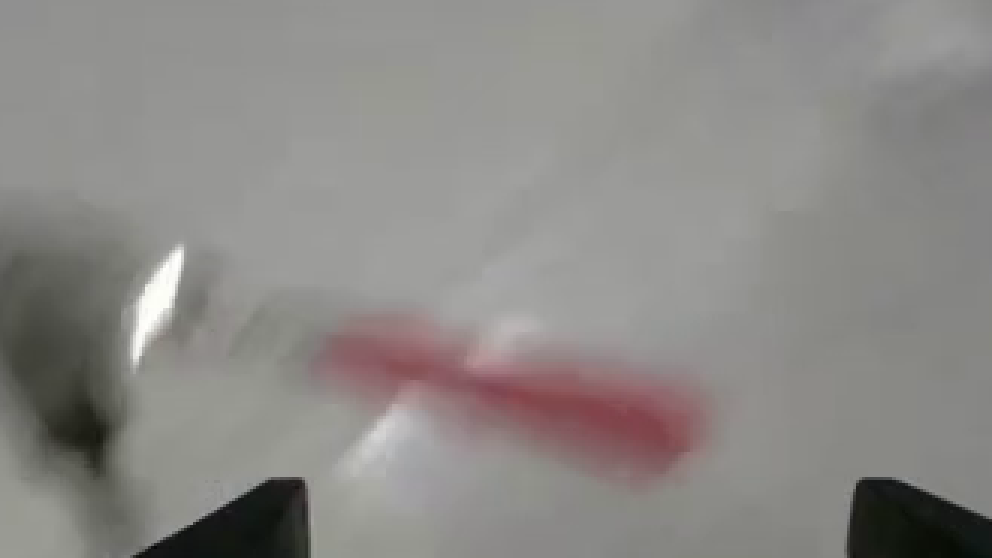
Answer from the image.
Find the left/right offset of the red-handled fork located at (390, 375) relative to the tips of the gripper.
Answer:
Left: 3.9 cm.
How much more forward travel do the fingers need to be level with the red-handled fork located at (390, 375)?
Answer:
15.9 cm.
